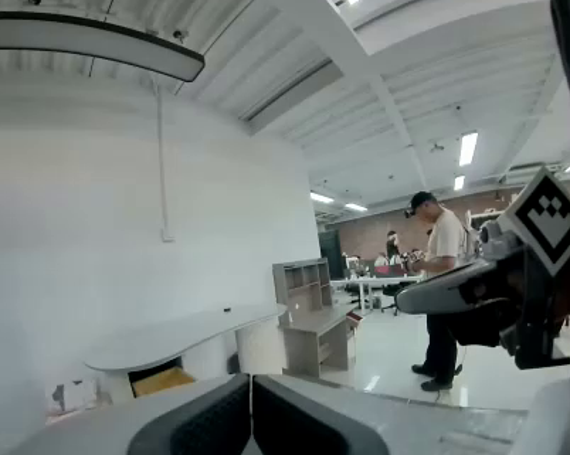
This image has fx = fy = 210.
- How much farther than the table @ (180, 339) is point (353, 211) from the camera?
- 4.81 m
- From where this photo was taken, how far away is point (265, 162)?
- 2.42 m
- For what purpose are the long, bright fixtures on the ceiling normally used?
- Lighting the room
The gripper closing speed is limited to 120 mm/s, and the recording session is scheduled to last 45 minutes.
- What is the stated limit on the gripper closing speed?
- 120 mm/s
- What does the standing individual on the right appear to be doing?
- Handling a held device
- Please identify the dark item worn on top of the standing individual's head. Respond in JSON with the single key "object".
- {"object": "cap"}
